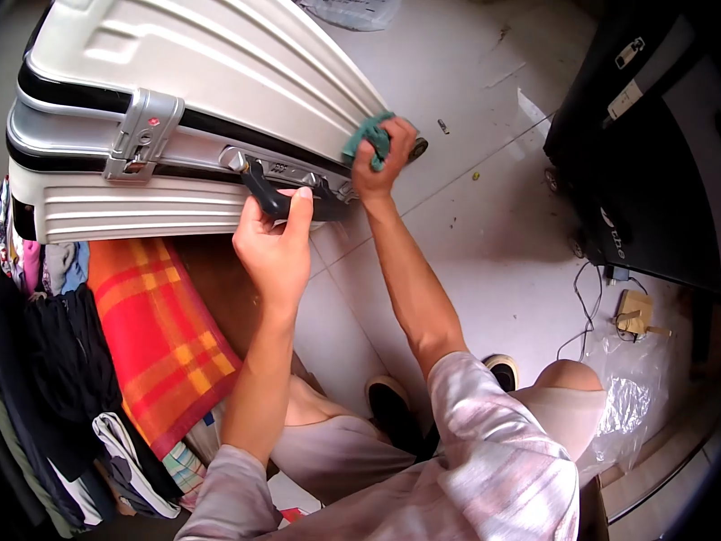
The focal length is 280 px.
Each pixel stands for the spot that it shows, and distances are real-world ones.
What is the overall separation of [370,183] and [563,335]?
56.5 centimetres

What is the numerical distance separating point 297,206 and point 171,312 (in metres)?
0.42

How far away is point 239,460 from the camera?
25.3cm

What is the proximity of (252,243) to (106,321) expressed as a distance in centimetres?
39.9

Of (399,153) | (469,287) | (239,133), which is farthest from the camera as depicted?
(469,287)

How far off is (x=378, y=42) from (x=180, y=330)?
0.87 m

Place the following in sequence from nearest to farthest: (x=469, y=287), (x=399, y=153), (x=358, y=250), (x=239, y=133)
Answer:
(x=239, y=133)
(x=399, y=153)
(x=469, y=287)
(x=358, y=250)

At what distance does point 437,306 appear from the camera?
14.32 inches

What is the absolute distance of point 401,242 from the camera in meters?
0.39

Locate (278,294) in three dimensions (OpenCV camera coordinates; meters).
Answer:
(-0.077, 0.023, 0.251)

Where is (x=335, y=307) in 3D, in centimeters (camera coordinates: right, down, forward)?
(-6.3, 9.6, 70.4)

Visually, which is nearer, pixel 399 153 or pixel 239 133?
pixel 239 133

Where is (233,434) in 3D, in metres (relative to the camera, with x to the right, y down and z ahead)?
(-0.155, 0.208, 0.276)

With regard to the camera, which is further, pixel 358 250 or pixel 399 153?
pixel 358 250

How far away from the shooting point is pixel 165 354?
405 millimetres

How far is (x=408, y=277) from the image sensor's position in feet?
1.24

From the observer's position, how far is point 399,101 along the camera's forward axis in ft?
1.90

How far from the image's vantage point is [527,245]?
0.53m

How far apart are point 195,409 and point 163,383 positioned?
0.08 m

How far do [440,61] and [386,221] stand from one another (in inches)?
19.62

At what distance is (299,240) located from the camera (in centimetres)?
24.2

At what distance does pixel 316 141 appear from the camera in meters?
0.31
